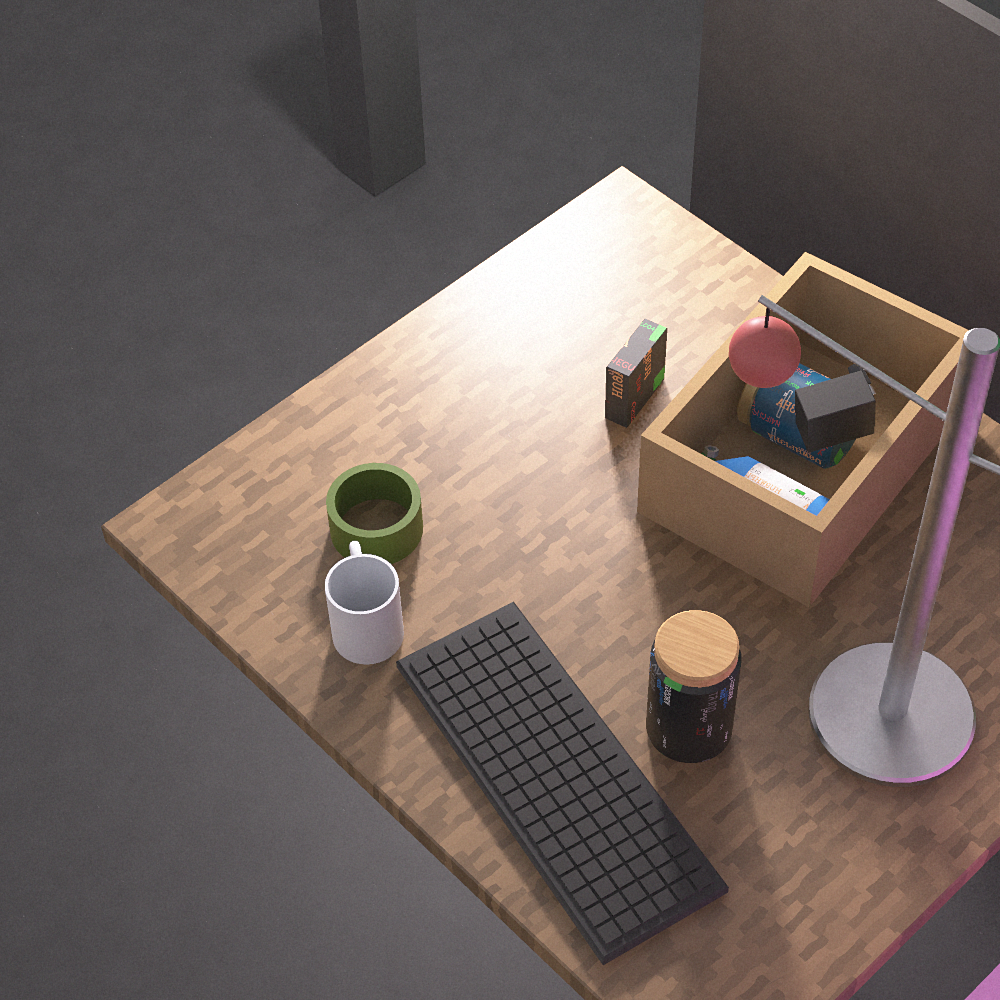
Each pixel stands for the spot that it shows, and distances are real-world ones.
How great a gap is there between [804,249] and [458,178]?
3.905ft

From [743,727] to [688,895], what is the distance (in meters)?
0.190

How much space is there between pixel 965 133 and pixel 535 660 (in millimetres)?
715

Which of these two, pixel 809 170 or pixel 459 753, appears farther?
pixel 809 170

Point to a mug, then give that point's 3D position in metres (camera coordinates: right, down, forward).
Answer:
[364,593], at (-0.130, 0.090, 1.967)

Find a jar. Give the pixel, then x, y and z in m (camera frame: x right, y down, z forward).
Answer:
(693, 686), at (0.167, 0.161, 1.770)

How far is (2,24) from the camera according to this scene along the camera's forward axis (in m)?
3.785

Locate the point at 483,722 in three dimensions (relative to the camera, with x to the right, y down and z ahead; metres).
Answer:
(-0.015, 0.205, 1.887)

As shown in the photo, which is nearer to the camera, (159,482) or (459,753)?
(459,753)

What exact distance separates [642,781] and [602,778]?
36 millimetres

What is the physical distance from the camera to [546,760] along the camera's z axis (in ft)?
6.092

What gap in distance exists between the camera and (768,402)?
2042 millimetres

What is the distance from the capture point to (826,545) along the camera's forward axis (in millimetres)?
1917

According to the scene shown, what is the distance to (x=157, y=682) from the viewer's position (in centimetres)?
288.8

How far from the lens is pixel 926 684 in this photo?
1.902 meters

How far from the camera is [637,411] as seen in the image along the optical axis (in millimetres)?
2124

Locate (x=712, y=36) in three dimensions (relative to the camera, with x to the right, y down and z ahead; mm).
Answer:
(241, -526, 2328)

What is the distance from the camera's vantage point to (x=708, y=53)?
235.1 centimetres

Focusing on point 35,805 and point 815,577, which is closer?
point 815,577
